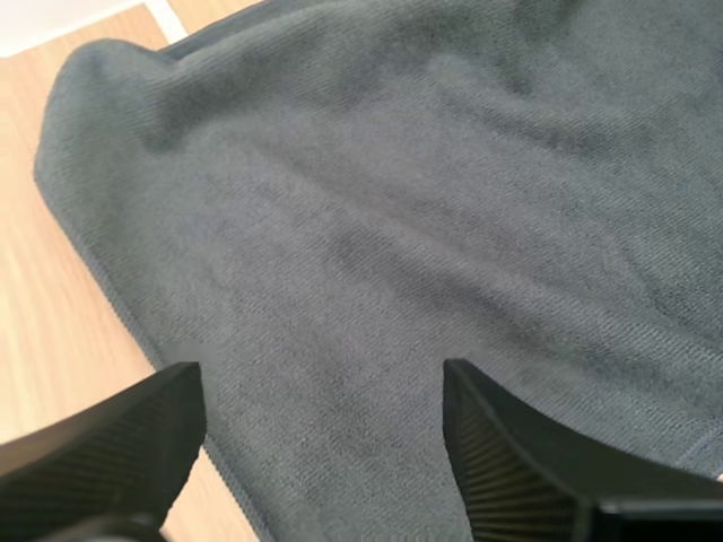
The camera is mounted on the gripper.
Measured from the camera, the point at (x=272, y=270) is 8.7 in away.
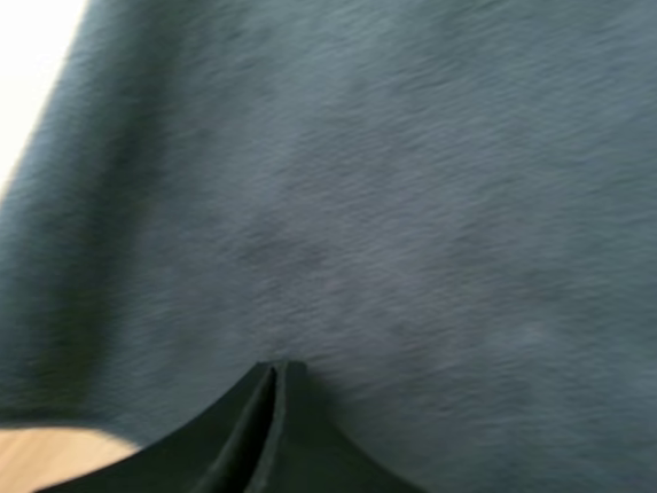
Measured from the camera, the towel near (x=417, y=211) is 4.9 in away.
